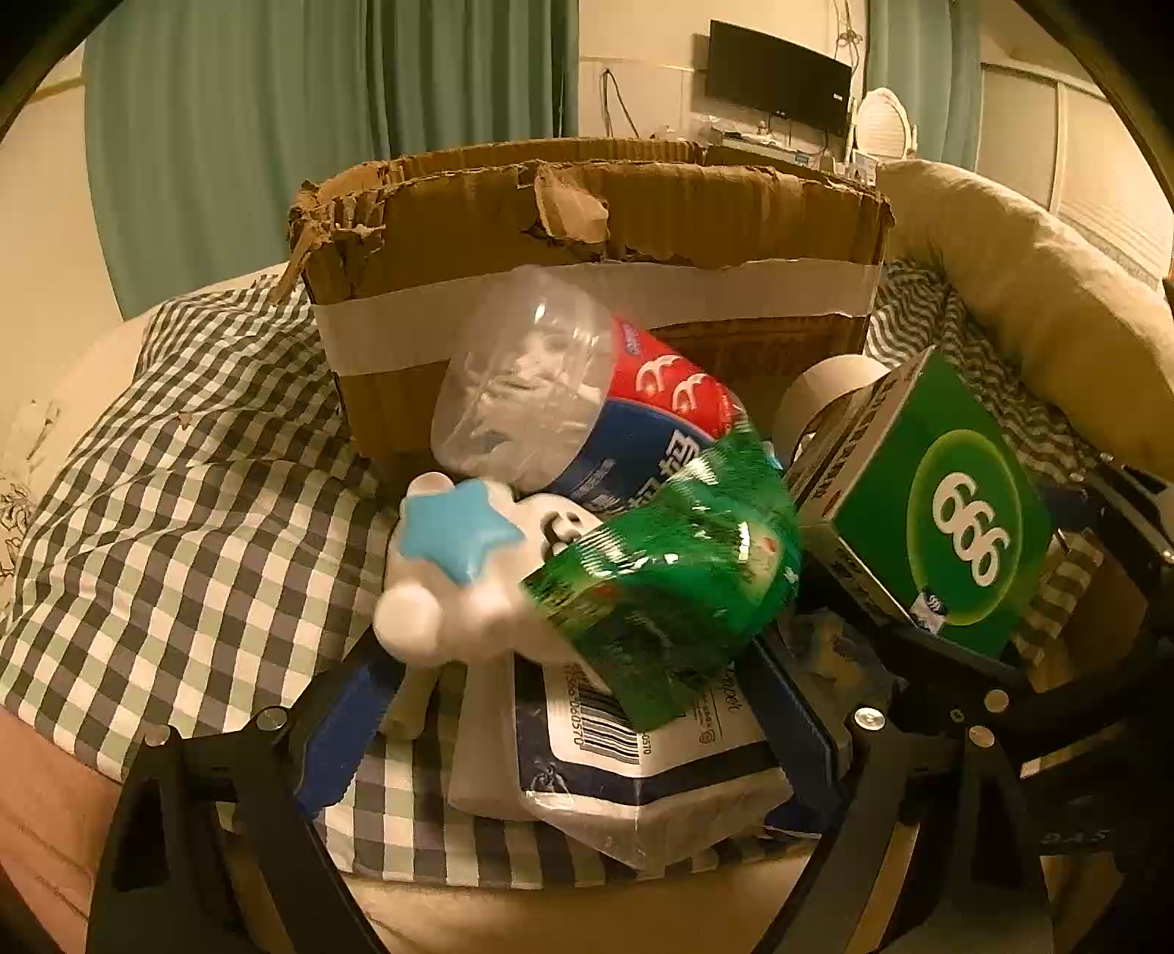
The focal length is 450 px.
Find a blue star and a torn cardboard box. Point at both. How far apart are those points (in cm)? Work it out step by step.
Blue star: pixel (454, 528), depth ≈ 8.8 cm
Torn cardboard box: pixel (397, 246), depth ≈ 10.6 cm
Gap in the image plane ≈ 8.1 cm
Depth gap = 10.6 - 8.8 = 1.8 cm
Straight-line distance = sqrt(gap in the image plane^2 + depth gap^2) = sqrt(8.1^2 + 1.8^2) = 8.3 cm
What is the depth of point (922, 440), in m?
0.10
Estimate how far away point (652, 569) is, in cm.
8.1
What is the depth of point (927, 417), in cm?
10.2
